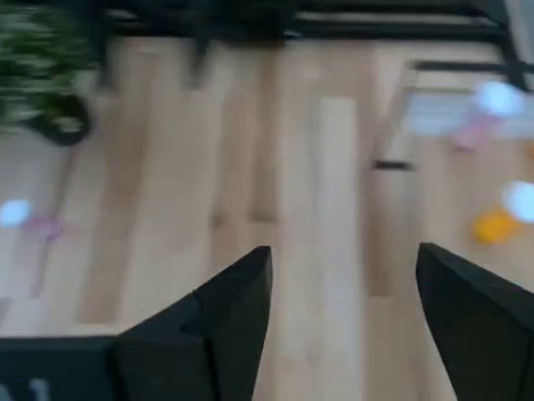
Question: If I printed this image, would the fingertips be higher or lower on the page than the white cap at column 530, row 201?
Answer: Lower.

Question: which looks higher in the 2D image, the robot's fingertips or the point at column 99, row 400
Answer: The robot's fingertips.

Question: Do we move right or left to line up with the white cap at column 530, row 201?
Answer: Right.

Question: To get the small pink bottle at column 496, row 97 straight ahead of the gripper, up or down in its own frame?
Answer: Up.

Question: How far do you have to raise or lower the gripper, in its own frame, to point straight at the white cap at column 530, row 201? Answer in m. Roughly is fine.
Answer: 0.03 m down.

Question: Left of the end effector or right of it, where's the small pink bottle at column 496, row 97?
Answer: Right.

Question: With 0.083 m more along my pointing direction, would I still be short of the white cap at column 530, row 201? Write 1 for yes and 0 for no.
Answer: 1

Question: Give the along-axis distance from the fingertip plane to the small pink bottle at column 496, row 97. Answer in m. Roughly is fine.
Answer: ~0.17 m.

